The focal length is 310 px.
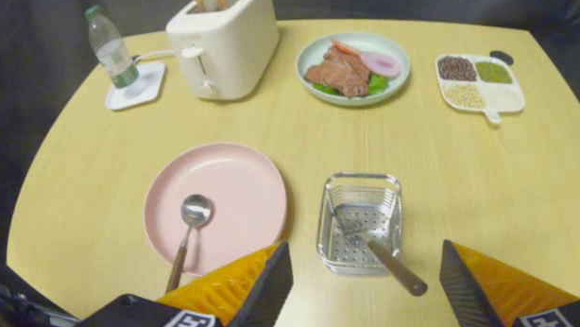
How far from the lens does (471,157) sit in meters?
0.389

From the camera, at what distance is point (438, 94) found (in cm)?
47.4

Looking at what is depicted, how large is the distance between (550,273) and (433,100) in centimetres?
36.6

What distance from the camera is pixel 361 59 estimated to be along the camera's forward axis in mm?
513

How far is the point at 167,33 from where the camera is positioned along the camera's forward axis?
1.395ft

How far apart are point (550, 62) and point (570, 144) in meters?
0.283

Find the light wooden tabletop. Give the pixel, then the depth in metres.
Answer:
(520,201), 0.329 metres

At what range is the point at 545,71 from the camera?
460 mm

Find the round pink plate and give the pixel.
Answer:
(237, 191)

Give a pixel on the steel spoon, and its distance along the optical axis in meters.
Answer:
(194, 218), 0.402 meters

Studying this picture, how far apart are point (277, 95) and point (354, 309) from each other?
0.404 meters

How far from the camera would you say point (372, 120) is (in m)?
0.466

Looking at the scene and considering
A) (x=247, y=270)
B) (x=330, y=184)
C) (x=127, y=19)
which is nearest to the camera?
(x=247, y=270)

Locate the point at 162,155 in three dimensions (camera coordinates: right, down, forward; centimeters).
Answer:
(-21.8, -0.9, 49.6)

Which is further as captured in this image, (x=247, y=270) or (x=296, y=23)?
(x=296, y=23)

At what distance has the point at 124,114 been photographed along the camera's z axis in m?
0.583

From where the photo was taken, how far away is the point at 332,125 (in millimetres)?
475

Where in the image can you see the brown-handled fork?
(382, 253)

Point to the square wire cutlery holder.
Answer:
(361, 219)

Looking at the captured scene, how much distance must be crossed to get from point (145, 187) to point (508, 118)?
608mm

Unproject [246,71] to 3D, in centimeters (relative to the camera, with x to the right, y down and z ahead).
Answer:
(-8.0, -17.1, 49.5)
